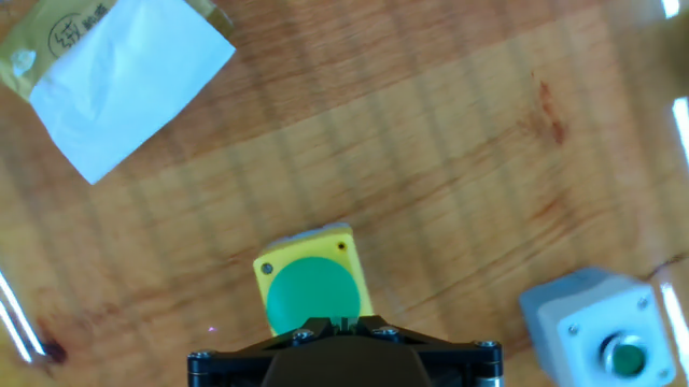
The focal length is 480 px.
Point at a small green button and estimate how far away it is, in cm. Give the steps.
Position in the image: (314, 291)
Opposite edges: (267, 301), (354, 281)
Size in pixels = √((354 − 267)² + (301 − 281)²) = 89 px
Physical size ≈ 5.7 cm
Distance from the camera = focal length × physical size ÷ size in pixels = 480 × 5.7 ÷ 89 = 30.7 cm
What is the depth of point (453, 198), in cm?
40.0
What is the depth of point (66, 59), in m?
0.311
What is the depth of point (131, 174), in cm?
38.6
